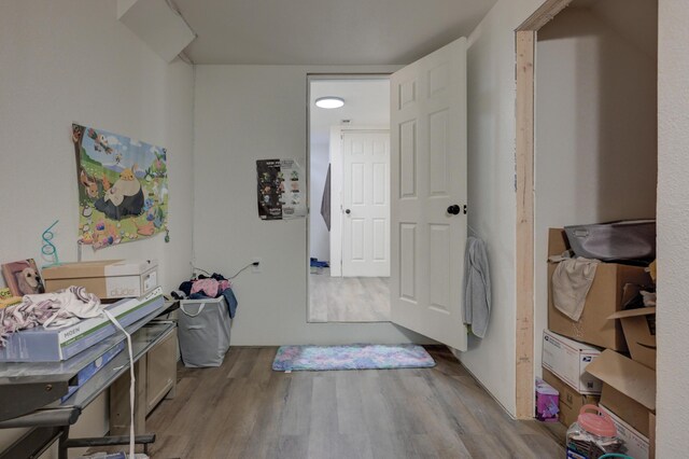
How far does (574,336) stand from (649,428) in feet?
1.77

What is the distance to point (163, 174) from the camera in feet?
7.00

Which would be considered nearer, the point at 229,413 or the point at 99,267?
the point at 99,267

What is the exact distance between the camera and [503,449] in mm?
1493

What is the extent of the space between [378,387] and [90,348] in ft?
5.12

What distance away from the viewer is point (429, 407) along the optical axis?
1.82 m

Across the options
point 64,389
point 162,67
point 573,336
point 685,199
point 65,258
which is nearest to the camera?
point 64,389

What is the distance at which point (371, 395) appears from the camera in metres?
1.94

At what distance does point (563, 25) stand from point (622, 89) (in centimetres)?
48

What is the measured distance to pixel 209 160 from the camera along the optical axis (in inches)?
105

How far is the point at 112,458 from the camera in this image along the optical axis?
123cm

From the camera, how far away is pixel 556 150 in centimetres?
189

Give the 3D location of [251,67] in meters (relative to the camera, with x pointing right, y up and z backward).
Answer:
(-0.73, 1.28, -2.65)

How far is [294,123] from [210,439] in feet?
7.04

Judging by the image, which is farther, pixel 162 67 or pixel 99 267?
pixel 162 67

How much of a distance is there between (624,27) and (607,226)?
1.09 m

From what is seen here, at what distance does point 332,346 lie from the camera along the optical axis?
8.61 feet

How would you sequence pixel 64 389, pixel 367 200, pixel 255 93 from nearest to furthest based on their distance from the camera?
1. pixel 64 389
2. pixel 255 93
3. pixel 367 200

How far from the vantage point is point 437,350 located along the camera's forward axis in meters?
2.58

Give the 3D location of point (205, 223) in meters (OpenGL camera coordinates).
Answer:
(-1.11, 0.05, -2.67)

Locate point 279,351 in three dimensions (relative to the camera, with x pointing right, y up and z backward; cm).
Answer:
(-49, -93, -255)

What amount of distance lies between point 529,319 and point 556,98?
4.04ft
